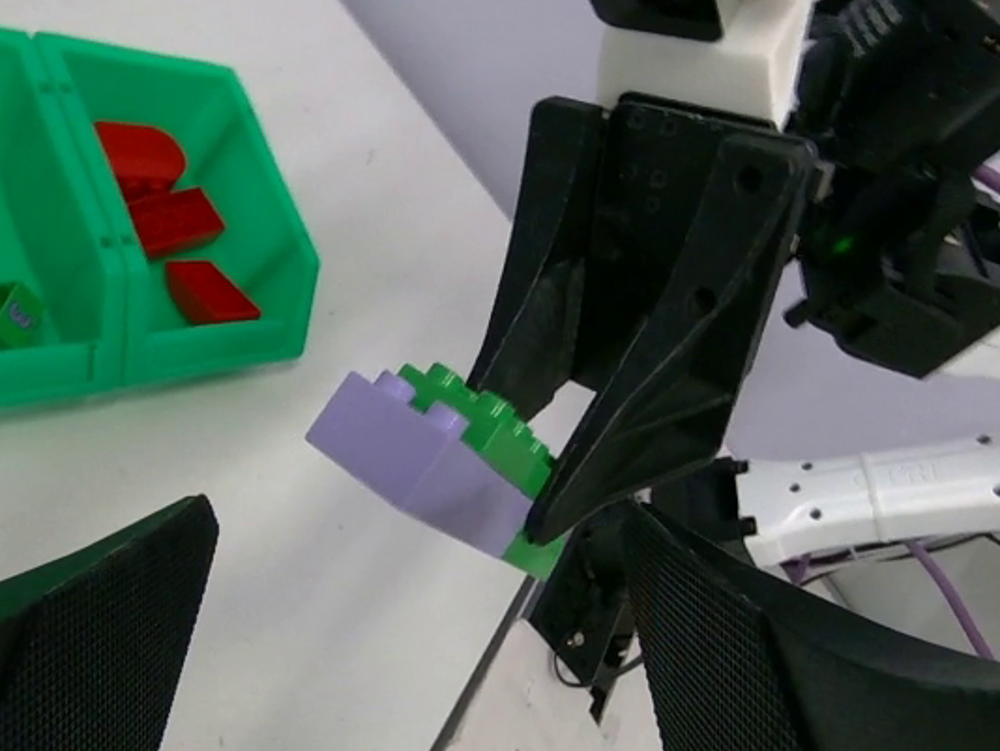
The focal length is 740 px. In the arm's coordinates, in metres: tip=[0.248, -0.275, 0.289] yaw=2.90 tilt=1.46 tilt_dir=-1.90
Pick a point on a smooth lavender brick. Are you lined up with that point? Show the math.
Smooth lavender brick: pixel (405, 454)
Spot straight below the gripper: (60, 706)
Gap right in the image ≈ -0.003 m
Gap up in the image ≈ 0.013 m
Image right, in the arm's axes = (cos(yaw), sin(yaw)) = (cos(2.90), sin(2.90)) = (-0.971, 0.239)
Image up, in the arm's axes = (-sin(yaw), cos(yaw)) = (-0.239, -0.971)
Move = gap right × image right + gap up × image up = -0.003 × (-0.971, 0.239) + 0.013 × (-0.239, -0.971) = (0.000, -0.013) m
Target = tip + move = (0.248, -0.275) + (0.000, -0.013) = (0.248, -0.288) m
Distance to move = √(0.000² + (-0.013)²) = 0.013 m
Lined up (within 0.02 m)? 0.013 < 0.02, so yes
